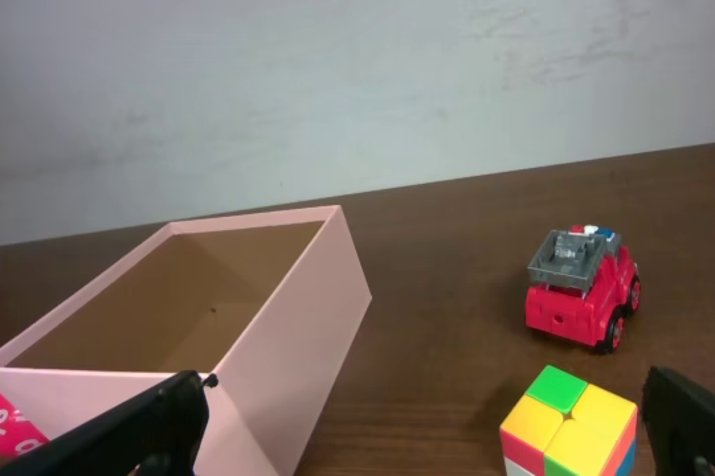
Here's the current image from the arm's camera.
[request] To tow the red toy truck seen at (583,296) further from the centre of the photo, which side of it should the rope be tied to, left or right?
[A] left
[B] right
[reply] B
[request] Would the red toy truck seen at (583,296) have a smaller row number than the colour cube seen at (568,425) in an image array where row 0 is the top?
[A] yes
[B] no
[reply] A
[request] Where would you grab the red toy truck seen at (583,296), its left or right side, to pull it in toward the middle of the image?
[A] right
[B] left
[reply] B
